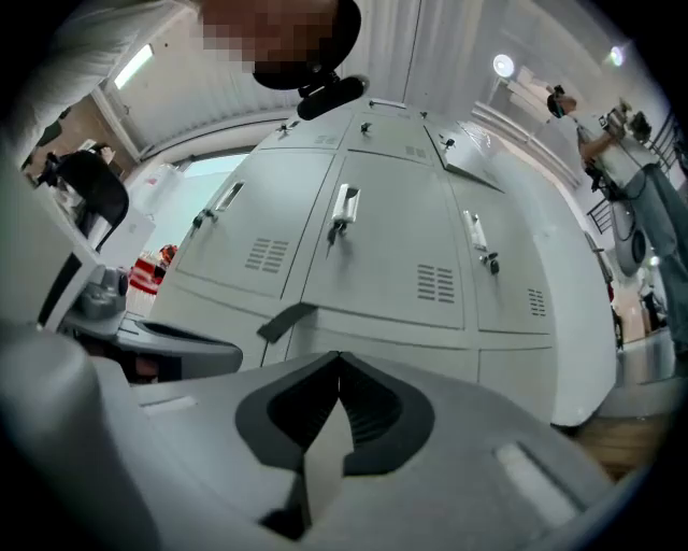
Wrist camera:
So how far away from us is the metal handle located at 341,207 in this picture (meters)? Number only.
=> 0.298
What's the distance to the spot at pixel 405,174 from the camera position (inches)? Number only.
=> 13.8
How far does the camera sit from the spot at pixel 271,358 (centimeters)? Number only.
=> 19.5
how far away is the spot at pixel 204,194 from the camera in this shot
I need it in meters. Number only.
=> 1.333
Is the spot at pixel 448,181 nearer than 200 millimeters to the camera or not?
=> no
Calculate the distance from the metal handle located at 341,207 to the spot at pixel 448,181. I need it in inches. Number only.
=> 12.4
